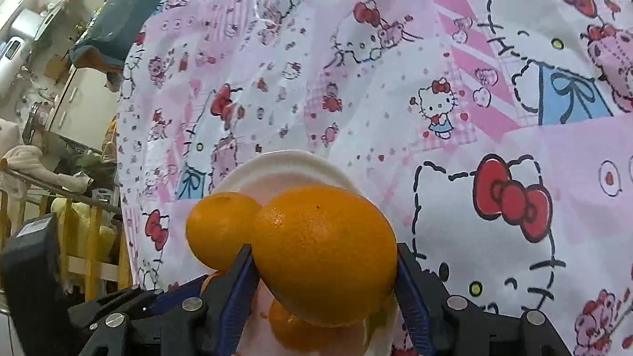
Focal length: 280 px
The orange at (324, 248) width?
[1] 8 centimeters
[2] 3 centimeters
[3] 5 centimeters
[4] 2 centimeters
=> [3] 5 centimeters
